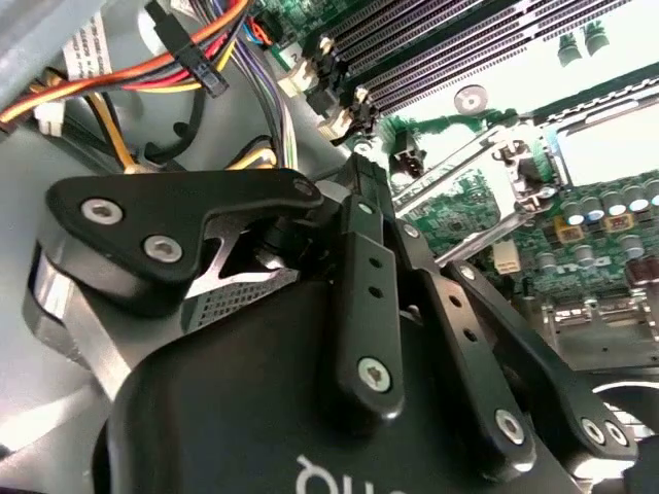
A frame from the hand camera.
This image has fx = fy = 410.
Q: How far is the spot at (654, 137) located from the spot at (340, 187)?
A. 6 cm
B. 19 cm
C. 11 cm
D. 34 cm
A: C
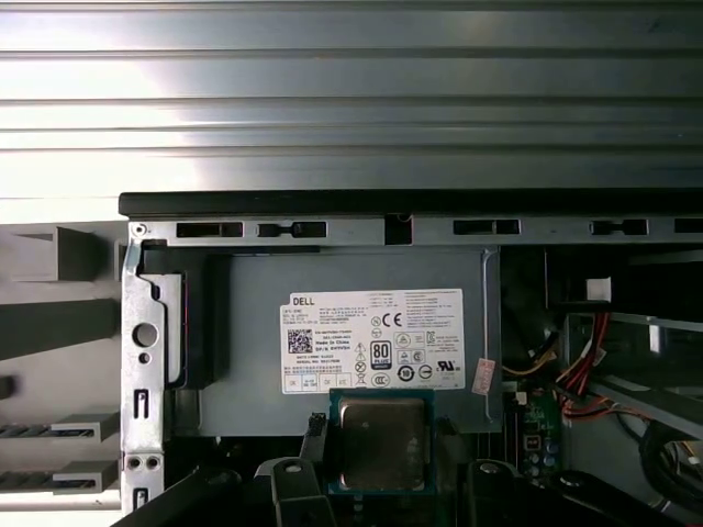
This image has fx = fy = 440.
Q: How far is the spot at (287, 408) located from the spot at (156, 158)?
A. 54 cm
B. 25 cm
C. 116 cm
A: B
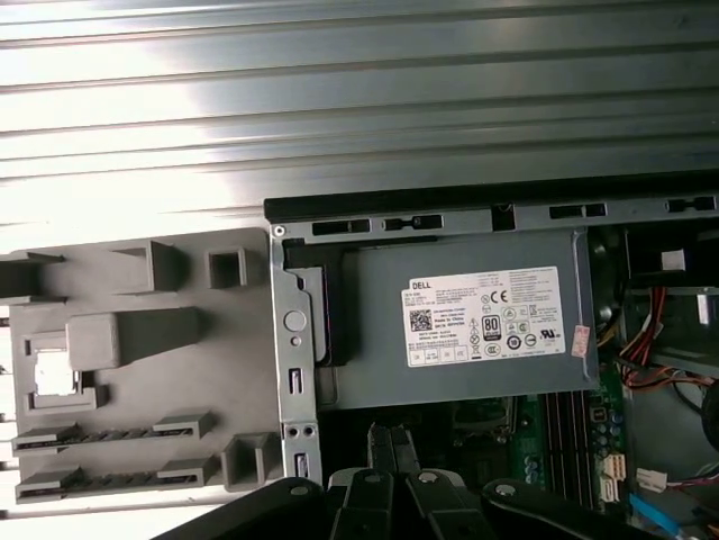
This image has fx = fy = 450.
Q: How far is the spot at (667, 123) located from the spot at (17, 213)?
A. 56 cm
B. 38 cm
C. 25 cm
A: A
